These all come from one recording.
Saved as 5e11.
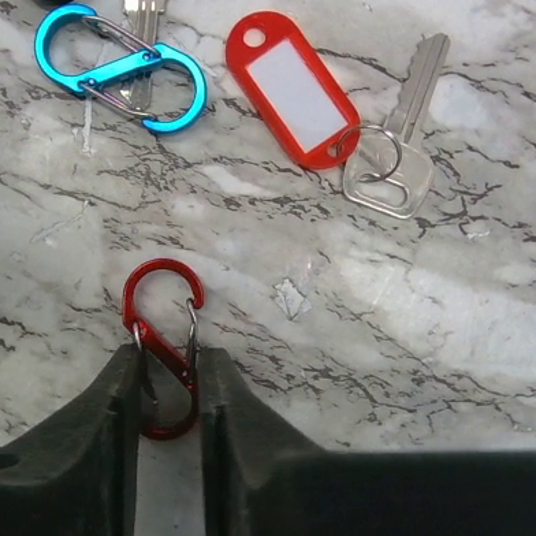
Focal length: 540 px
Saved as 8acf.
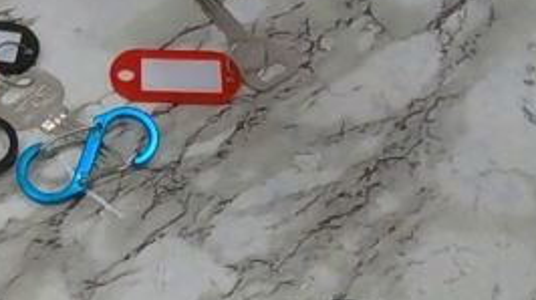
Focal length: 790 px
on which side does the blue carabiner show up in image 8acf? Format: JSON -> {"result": "left"}
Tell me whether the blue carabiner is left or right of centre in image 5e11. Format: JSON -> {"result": "left"}
